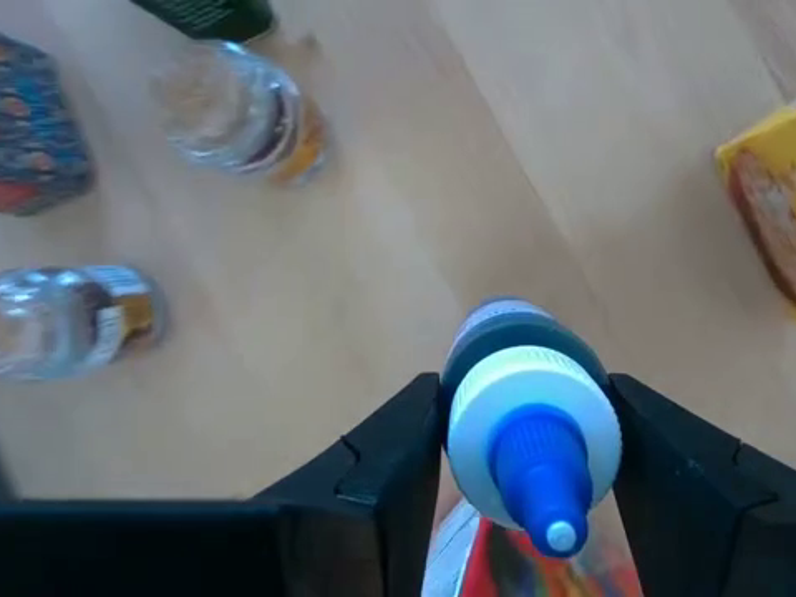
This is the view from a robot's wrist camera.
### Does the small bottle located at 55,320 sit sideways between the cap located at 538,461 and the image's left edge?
yes

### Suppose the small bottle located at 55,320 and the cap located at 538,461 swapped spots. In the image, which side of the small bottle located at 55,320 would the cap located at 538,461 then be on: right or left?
left

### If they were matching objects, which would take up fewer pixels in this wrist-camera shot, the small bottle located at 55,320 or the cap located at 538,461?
the small bottle

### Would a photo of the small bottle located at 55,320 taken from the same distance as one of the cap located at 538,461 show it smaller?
no

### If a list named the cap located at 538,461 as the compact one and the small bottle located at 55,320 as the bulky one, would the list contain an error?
no

